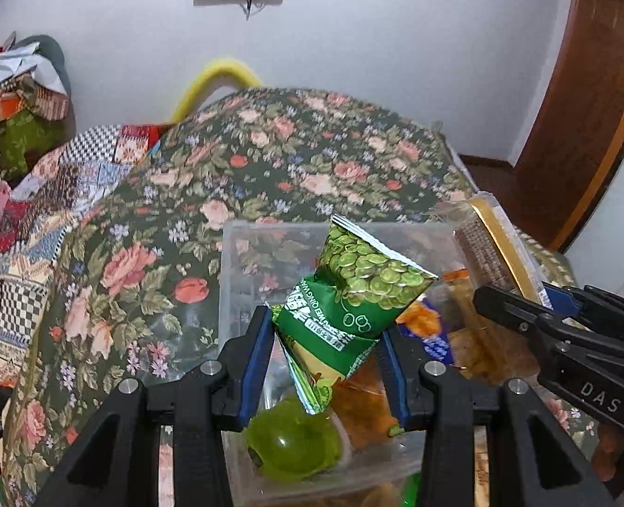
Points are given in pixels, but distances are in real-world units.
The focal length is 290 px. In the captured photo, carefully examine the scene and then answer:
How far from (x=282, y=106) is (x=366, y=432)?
56.8 centimetres

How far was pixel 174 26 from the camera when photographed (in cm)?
88.8

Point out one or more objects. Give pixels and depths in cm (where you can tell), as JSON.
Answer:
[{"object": "floral cloth", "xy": [277, 149], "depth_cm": 46.3}, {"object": "clear plastic bin", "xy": [231, 275]}, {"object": "patchwork cover", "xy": [10, 266]}, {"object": "green jelly cup", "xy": [292, 445], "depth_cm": 11.8}, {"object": "green pea snack bag", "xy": [356, 293], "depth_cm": 9.9}]

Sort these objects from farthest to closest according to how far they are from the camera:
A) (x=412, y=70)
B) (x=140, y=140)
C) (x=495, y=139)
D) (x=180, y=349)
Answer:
1. (x=495, y=139)
2. (x=412, y=70)
3. (x=140, y=140)
4. (x=180, y=349)

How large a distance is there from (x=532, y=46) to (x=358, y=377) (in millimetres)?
2229

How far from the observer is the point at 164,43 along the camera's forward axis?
93.3 centimetres

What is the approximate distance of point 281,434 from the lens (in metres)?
0.119

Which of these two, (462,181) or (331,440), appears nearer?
(331,440)

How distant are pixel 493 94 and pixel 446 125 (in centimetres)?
43.3

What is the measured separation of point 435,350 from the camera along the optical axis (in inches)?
6.15

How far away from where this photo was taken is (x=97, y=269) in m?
0.225

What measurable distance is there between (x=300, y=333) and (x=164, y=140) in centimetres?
62.5

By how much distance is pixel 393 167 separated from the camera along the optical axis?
50.2cm

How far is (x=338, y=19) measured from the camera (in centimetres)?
102.1

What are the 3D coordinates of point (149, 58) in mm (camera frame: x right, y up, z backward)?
(-786, 908, -964)

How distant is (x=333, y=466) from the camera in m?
0.120

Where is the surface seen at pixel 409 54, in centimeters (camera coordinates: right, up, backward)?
(50.9, 105.2, -119.0)

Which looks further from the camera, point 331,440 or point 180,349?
point 180,349
